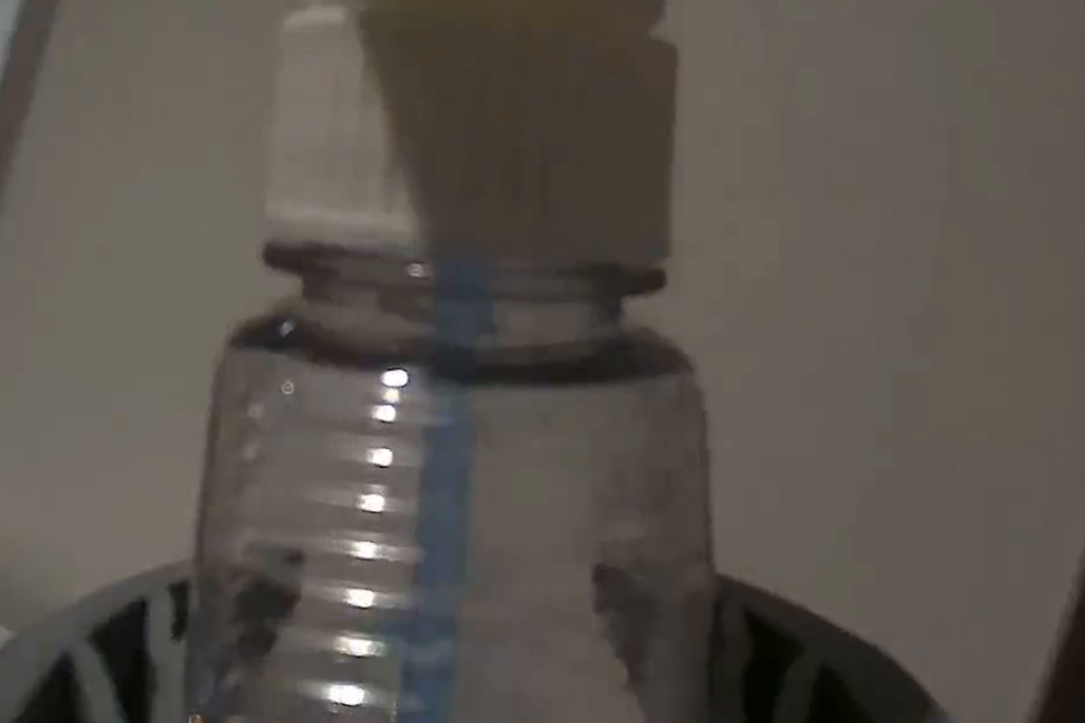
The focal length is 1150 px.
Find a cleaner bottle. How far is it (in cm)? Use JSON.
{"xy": [449, 612], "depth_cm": 8.7}
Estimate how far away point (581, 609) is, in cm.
9.0
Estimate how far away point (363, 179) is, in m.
0.09
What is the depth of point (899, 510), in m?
0.34
